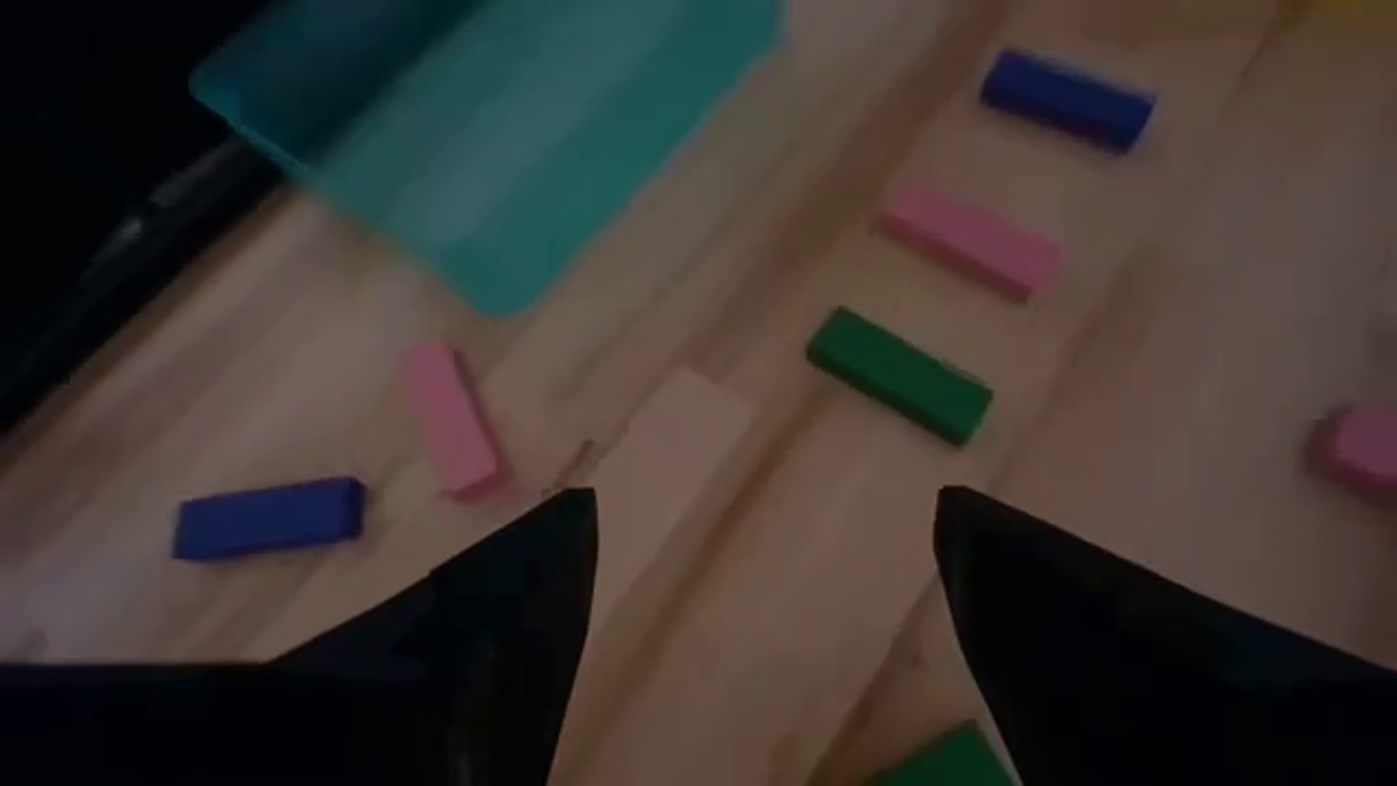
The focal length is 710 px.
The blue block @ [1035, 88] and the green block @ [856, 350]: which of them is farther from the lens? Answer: The blue block.
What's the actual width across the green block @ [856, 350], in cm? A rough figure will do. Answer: About 3 cm.
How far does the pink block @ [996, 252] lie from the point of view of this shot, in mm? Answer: About 311 mm.
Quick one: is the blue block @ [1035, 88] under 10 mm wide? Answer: No.
